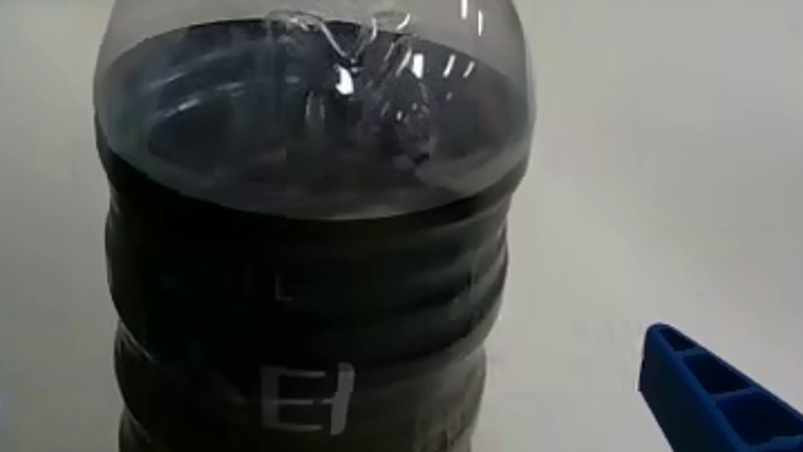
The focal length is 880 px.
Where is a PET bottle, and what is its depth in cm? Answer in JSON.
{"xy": [316, 240], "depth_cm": 11.4}
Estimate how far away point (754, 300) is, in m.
0.293
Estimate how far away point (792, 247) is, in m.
0.321
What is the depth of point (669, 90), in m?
0.438
